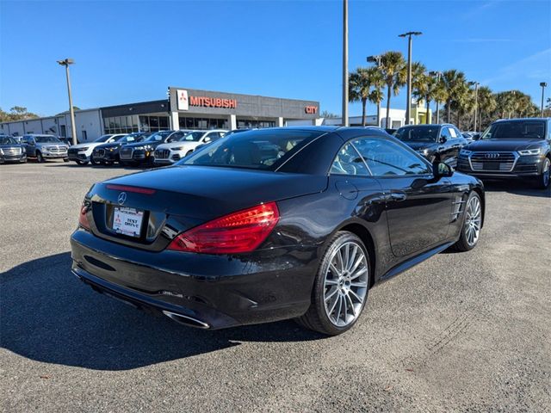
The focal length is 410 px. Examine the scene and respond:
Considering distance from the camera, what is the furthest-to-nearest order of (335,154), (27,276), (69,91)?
(69,91)
(27,276)
(335,154)

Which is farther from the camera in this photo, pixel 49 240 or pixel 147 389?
pixel 49 240

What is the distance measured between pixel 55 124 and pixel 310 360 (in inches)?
2226

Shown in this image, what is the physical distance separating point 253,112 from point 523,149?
36.6 meters

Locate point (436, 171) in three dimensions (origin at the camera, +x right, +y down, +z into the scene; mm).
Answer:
(1695, -366, 4328)

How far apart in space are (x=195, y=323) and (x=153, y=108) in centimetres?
3762

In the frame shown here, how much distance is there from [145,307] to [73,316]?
3.82ft

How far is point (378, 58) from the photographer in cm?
2123

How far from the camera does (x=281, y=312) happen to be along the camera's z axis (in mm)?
2633

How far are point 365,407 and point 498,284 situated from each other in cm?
254

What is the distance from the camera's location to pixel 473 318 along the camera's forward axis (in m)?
3.34

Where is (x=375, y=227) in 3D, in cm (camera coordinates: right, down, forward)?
(79, 17, 325)

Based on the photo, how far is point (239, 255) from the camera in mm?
2400

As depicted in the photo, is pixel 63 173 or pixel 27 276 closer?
pixel 27 276

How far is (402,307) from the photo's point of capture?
354 cm

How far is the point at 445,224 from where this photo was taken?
14.4ft

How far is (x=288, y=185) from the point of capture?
2740 mm

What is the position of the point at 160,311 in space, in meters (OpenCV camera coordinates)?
(-0.70, 0.63, 2.50)

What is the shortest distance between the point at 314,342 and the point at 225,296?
3.07 ft

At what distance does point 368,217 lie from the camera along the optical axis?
3.16m

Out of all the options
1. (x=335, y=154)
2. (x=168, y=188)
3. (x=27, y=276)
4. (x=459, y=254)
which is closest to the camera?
(x=168, y=188)

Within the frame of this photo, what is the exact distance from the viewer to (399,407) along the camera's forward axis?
2.25 m

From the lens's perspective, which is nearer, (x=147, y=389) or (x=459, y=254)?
(x=147, y=389)
